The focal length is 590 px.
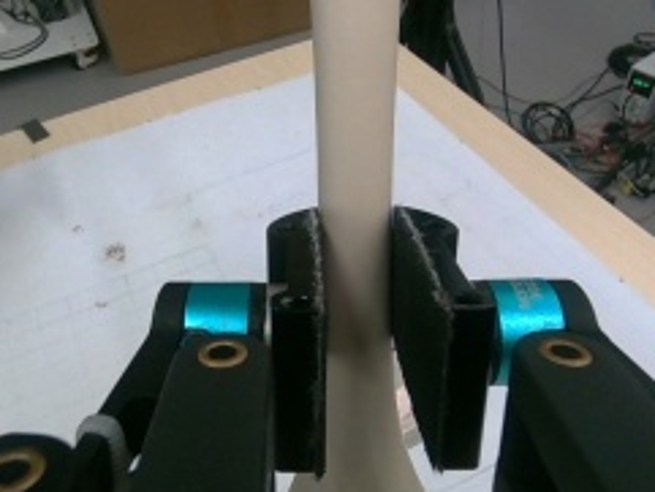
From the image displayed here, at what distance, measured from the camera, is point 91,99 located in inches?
74.11

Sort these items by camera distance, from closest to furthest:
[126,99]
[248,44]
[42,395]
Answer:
[42,395] < [126,99] < [248,44]

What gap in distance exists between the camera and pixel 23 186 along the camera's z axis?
0.56 m

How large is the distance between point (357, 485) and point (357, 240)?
5.1 cm

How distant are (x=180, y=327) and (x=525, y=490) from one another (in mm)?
47

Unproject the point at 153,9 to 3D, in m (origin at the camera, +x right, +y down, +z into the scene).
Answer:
(-0.572, -0.777, 1.896)

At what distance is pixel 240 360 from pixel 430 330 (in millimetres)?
29

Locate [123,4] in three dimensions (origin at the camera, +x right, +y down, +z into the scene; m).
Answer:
(-0.656, -0.778, 1.849)

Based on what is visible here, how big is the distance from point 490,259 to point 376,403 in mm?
373

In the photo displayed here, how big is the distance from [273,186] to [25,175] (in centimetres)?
25.4

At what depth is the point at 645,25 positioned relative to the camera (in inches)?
79.08

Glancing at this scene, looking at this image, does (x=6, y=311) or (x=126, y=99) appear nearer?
(x=6, y=311)

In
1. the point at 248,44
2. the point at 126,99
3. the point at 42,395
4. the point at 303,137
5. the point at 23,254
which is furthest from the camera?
the point at 248,44

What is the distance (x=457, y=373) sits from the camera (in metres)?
0.08

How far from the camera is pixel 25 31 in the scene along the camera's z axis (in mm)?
2019

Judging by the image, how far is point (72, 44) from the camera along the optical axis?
76.20 inches

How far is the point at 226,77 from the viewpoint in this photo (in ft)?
2.28

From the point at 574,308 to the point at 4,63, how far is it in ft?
7.20

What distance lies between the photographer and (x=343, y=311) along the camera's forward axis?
108mm

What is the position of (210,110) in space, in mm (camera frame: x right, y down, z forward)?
(-127, -148, 634)

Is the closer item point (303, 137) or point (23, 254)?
point (23, 254)

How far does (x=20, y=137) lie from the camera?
0.64 m
